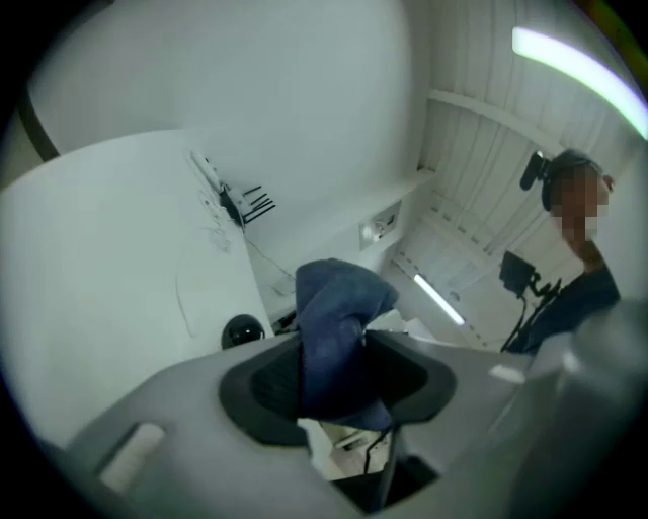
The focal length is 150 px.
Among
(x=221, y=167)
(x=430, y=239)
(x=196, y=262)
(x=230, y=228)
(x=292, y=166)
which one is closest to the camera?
(x=196, y=262)

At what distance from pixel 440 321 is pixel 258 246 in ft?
12.943

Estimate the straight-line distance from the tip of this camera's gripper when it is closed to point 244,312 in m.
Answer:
0.350

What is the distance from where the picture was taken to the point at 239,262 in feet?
1.681

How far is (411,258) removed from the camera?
293.6cm

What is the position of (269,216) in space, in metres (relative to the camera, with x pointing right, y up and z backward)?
(-0.442, 0.307, -1.063)

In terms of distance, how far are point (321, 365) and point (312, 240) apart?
4.038ft

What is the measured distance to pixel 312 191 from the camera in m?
1.110

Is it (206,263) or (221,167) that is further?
(221,167)

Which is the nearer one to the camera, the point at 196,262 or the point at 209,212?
the point at 196,262

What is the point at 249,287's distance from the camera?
18.69 inches

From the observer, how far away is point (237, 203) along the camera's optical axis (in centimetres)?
65.5

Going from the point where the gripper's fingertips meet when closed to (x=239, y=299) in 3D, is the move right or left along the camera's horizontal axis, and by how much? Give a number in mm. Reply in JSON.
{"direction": "left", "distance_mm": 253}

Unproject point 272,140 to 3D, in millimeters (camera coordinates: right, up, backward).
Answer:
(-330, 683, -726)

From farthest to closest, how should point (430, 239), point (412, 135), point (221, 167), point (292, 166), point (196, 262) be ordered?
point (430, 239) → point (412, 135) → point (292, 166) → point (221, 167) → point (196, 262)

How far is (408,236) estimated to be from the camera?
105.96 inches

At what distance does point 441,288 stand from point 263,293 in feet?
9.946

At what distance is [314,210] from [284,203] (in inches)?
11.03

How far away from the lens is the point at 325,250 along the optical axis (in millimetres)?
1382

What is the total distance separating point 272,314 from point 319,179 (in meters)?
1.508

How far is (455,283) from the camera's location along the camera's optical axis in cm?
218.9

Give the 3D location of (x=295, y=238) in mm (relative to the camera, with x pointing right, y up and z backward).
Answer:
(-305, 171, -1323)

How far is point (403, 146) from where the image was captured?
1.223 meters

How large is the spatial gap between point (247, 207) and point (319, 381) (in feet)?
2.661

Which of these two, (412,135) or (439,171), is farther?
(439,171)

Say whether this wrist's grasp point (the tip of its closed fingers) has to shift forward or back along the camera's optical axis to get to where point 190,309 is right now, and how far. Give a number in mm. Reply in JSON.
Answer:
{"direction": "forward", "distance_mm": 85}

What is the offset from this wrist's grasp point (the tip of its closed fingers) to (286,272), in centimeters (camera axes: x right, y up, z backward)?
(-38.3, -6.9, -116.8)
